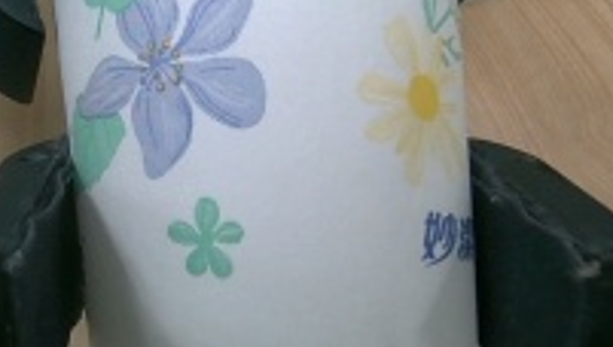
Q1. please estimate depth for pixel (x=404, y=293)
A1. ~7.9 cm

Q2. How much distance separates the camera from pixel (x=422, y=296)?
A2. ~8.0 cm

Q3. What depth would a depth sensor at the camera report for pixel (x=303, y=132)?
A3. ~7.5 cm

Q4. Where along the depth axis is pixel (x=47, y=302), counting from the camera?
A4. ~7.3 cm

